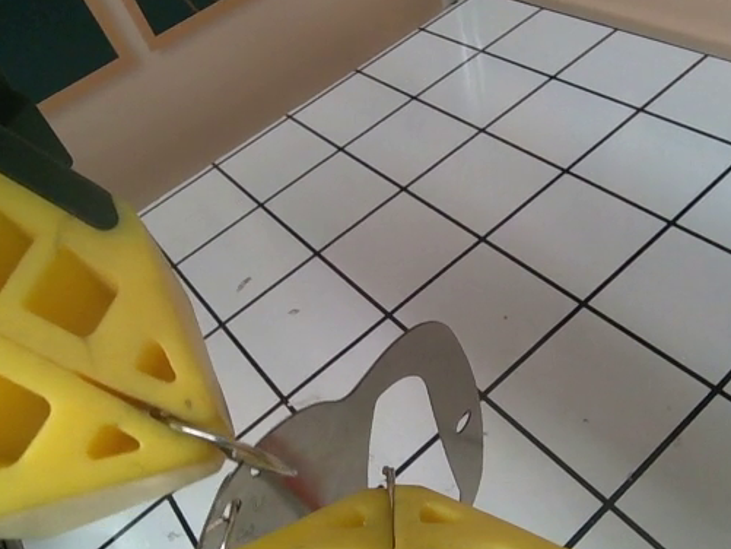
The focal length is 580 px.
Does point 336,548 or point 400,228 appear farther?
point 400,228

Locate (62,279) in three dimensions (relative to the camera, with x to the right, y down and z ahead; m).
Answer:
(-0.045, 0.001, 0.086)

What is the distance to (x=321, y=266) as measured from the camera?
0.491m

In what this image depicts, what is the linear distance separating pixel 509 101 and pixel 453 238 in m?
0.187

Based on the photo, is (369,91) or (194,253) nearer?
(194,253)

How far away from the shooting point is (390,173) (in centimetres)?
55.0

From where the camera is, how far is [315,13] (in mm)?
702

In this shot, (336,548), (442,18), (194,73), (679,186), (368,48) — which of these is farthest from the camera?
(368,48)

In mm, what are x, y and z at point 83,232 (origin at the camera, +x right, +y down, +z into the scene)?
(-42, -6, 87)

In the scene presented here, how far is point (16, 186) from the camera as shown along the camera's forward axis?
86mm

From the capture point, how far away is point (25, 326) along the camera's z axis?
80mm

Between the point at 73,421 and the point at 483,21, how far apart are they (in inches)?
27.90

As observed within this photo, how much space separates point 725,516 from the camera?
293mm

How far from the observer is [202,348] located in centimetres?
9.4

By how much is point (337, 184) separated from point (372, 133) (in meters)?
0.077

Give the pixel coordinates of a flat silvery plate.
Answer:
(330, 425)

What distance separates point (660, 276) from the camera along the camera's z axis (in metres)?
0.400

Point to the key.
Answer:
(391, 482)

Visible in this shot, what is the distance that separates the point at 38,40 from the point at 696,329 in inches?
23.86
